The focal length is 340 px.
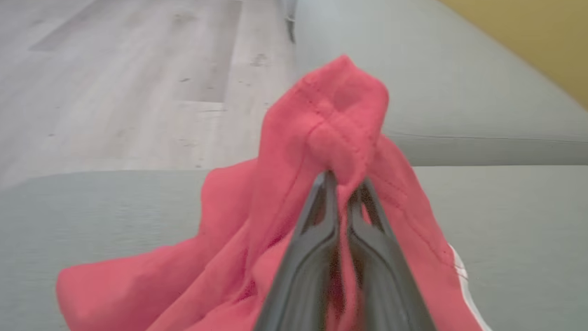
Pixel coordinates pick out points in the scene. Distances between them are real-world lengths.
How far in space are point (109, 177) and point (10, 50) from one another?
141.4 cm

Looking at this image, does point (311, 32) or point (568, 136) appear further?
point (311, 32)

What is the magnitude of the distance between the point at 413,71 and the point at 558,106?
1.050ft

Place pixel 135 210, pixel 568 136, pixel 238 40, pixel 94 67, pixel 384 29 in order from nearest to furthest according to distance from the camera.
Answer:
pixel 135 210, pixel 568 136, pixel 384 29, pixel 94 67, pixel 238 40

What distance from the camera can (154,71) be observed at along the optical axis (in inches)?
53.51

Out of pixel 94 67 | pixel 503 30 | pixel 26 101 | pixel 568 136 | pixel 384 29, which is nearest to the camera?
pixel 568 136

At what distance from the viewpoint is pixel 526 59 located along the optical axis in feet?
3.00

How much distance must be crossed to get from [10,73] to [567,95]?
170.1cm

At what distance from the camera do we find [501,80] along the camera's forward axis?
694 millimetres

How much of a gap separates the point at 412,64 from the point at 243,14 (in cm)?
150.7

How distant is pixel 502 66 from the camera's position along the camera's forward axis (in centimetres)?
75.7

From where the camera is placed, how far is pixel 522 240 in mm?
321

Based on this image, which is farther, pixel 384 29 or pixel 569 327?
pixel 384 29

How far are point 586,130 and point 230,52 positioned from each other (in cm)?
135.6

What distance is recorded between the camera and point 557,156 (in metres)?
0.59

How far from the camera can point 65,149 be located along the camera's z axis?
0.99 metres

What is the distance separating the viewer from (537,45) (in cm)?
87.4

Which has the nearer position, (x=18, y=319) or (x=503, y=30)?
(x=18, y=319)

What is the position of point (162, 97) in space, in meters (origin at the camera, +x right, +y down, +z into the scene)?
(-0.445, -0.234, 1.226)

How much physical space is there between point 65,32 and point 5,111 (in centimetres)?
62.5

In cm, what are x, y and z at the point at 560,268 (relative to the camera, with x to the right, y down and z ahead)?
(25.3, 9.9, 29.5)

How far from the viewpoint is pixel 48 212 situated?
1.102 ft

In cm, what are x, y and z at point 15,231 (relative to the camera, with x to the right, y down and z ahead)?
(-23.7, 5.6, 31.8)
